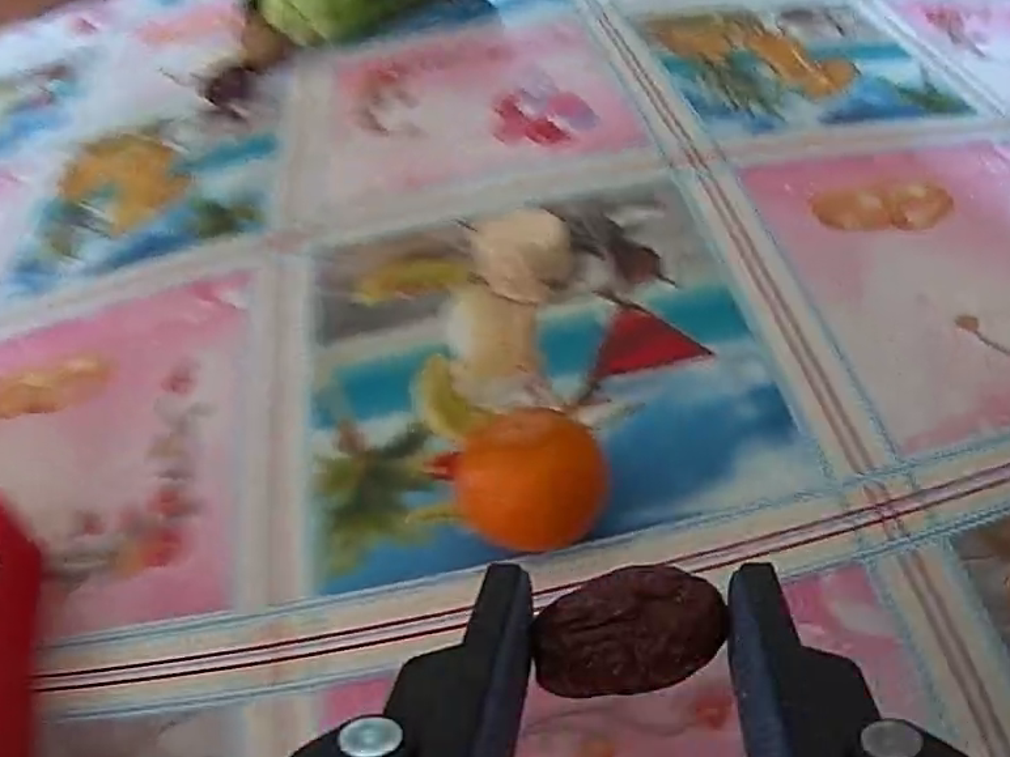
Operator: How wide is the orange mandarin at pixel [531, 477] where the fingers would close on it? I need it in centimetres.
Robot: 3 centimetres.
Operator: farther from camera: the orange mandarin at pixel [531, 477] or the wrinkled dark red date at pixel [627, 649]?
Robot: The orange mandarin.
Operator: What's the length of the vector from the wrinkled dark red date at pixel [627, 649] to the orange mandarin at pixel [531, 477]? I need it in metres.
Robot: 0.05 metres.
